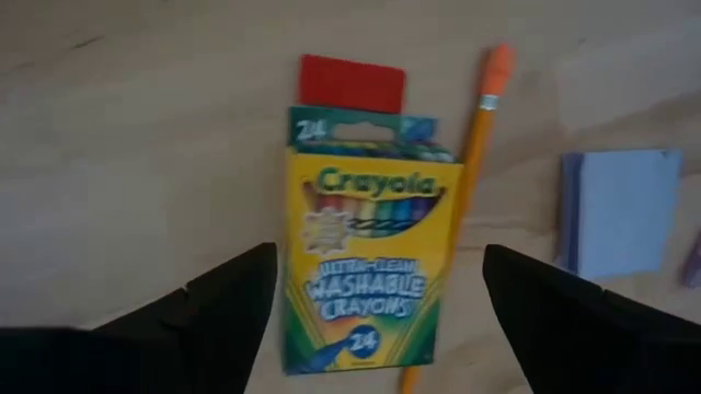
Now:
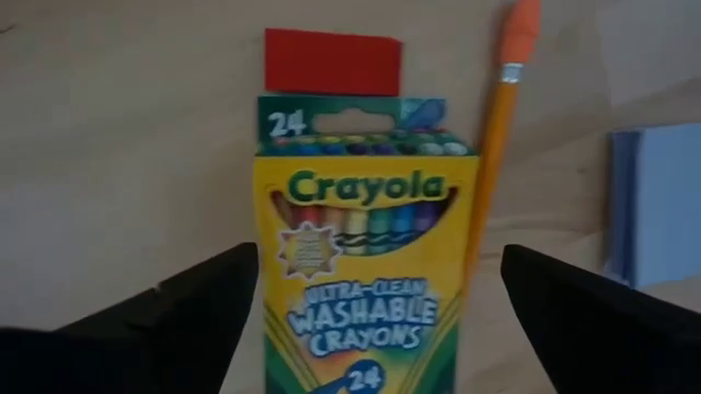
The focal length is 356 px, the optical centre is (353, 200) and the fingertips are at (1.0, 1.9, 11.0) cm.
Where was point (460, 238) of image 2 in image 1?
[445, 228]
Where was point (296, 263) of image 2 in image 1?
[316, 240]
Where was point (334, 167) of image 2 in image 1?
[354, 166]
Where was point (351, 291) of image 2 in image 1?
[356, 267]
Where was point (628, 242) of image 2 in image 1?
[574, 242]
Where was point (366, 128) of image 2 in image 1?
[374, 137]
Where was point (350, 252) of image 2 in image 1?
[359, 234]
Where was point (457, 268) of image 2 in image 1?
[441, 252]
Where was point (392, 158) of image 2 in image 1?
[398, 161]
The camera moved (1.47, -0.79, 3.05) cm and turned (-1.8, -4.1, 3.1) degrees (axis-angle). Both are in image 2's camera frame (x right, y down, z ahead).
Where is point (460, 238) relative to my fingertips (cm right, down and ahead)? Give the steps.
In image 1: (445, 228)
Lens distortion: small
Without the rotation = (445, 228) rotated by (1.8, 4.1, -3.1) degrees = (474, 211)
Disparity in y = 211 − 238 = -27 px
Pixels from centre = 211 − 200 = 11 px
Depth = (focal length × move down − pixels from centre × move ahead) / disparity = (356 × (-0.79) − 11 × 3.05) / (-27) = (-281.24 − 33.55) / (-27) = -314.79 / (-27) = 11.7 cm
Right of the camera = (x − centre x) × depth / focal length = (460 − 353) × 11.7 / 356 = 3.5 cm
Down from the camera = (y − centre y) × depth / focal length = (238 − 200) × 11.7 / 356 = 1.2 cm
From the fingertips = (right, down, depth) − fingertips = (3.5, 1.2, 11.7) − (1.0, 1.9, 11.0) = (2.5, -0.7, 0.7) cm
Between the fingers? maybe
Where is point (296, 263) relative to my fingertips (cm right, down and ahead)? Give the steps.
In image 1: (316, 240)
Lens distortion: small
Without the rotation = (316, 240) rotated by (1.8, 4.1, -3.1) degrees = (344, 230)
Disparity in x = 344 − 296 = 48 px
Pixels from centre = 344 − 353 = -9 px
Depth = (focal length × move right − pixels from centre × move ahead) / disparity = (356 × 1.47 − (-9) × 3.05) / 48 = (523.32 − (-27.45)) / 48 = 550.77 / 48 = 11.5 cm
Right of the camera = (x − centre x) × depth / focal length = (296 − 353) × 11.5 / 356 = -1.8 cm
Down from the camera = (y − centre y) × depth / focal length = (263 − 200) × 11.5 / 356 = 2.0 cm
From the fingertips = (right, down, depth) − fingertips = (-1.8, 2.0, 11.5) − (1.0, 1.9, 11.0) = (-2.8, 0.1, 0.5) cm
Between the fingers? maybe
